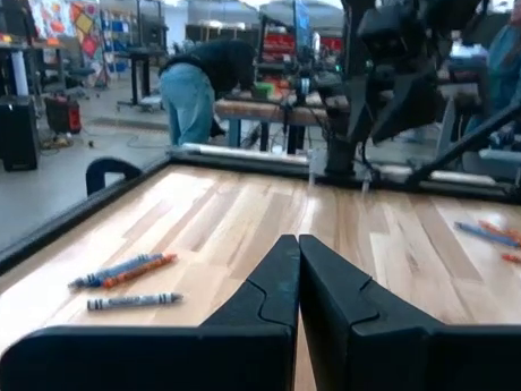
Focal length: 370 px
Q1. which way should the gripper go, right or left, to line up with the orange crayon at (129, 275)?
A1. left

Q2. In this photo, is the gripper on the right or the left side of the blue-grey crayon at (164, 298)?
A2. right

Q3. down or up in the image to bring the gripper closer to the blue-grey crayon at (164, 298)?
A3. down

